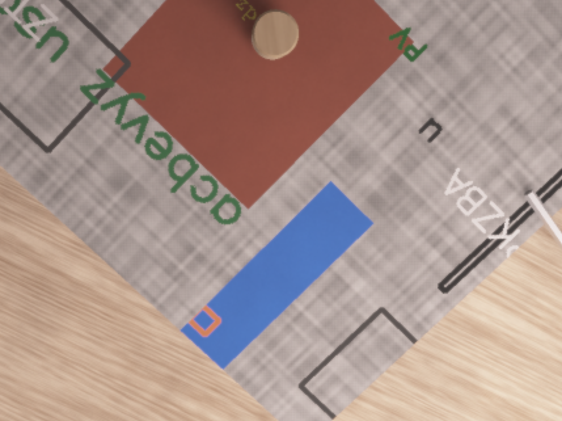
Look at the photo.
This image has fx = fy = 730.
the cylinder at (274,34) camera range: 37.6 centimeters
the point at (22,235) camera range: 43.8 centimeters
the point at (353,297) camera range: 45.4 centimeters
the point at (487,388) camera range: 46.9 centimeters
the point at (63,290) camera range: 44.5 centimeters
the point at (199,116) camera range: 43.0 centimeters
